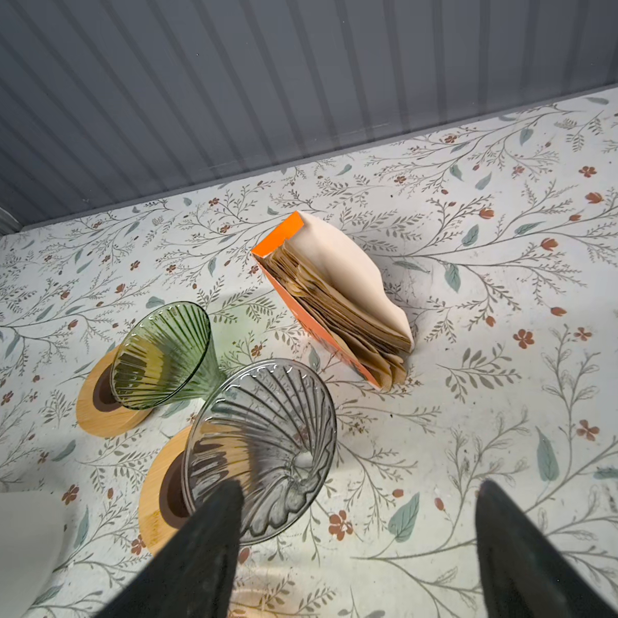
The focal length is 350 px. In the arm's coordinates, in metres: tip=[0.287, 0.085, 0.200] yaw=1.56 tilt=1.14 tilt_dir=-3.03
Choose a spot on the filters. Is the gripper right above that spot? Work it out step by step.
Filters: pixel (352, 288)
Where the gripper would land: (427, 551)
Gap right in the picture ≈ -0.038 m
Gap up in the picture ≈ 0.183 m
Picture right, in the arm's axes = (cos(yaw), sin(yaw)) = (cos(1.56), sin(1.56)) = (0.011, 1.000)
Picture up, in the arm's axes = (-sin(yaw), cos(yaw)) = (-1.000, 0.011)
Move = gap right · picture right + gap up · picture up = -0.038 · (0.011, 1.000) + 0.183 · (-1.000, 0.011) = (-0.183, -0.036) m
Target = tip + move = (0.287, 0.085) + (-0.183, -0.036) = (0.104, 0.049) m
Distance to move = √((-0.183)² + (-0.036)²) = 0.187 m
Lined up (within 0.02 m)? 0.187 ≥ 0.02, so no
